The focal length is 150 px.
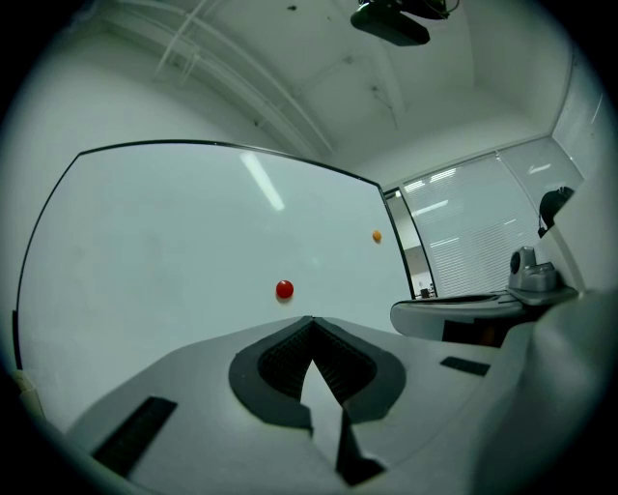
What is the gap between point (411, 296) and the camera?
349 mm

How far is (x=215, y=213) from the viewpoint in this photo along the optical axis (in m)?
0.239

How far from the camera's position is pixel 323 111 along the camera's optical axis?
1649 millimetres

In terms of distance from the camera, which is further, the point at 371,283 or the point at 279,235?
the point at 371,283

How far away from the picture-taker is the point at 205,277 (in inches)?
7.71

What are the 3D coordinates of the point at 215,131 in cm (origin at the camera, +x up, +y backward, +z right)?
(108.9, -102.9, -90.7)

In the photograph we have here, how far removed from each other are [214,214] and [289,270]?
0.173m

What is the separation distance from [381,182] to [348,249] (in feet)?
5.658

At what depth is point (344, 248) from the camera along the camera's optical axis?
12.63 inches

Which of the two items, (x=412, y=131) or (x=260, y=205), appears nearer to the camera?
(x=260, y=205)

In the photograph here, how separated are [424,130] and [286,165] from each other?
2.286 m

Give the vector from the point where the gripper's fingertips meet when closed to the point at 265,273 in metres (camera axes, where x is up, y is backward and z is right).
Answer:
(0.008, -0.127, -0.085)

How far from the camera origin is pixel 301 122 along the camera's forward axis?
167.7 cm

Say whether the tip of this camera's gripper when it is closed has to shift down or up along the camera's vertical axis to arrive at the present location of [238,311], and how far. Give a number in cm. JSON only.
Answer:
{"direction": "down", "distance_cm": 4.7}

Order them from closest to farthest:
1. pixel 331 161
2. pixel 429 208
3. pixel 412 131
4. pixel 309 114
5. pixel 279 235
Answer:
1. pixel 279 235
2. pixel 429 208
3. pixel 412 131
4. pixel 309 114
5. pixel 331 161

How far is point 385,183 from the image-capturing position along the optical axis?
1590 millimetres

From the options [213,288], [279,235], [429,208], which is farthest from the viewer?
[429,208]

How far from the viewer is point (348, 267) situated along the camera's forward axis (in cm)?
30.5

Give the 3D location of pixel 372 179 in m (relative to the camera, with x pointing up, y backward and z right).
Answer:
(0.863, -1.705, 0.790)

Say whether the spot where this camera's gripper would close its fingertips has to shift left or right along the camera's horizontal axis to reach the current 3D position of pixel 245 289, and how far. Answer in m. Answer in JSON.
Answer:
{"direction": "left", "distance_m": 0.111}

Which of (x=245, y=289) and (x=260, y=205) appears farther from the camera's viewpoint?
(x=260, y=205)

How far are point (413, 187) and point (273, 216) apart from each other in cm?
172.3

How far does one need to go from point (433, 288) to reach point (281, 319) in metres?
1.437

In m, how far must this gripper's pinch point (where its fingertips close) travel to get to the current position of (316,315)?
0.147

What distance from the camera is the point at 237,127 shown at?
1.284 metres

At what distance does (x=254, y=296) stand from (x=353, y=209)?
1.067 ft

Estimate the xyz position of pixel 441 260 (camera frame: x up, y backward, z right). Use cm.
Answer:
(-13.5, -109.2, 122.3)
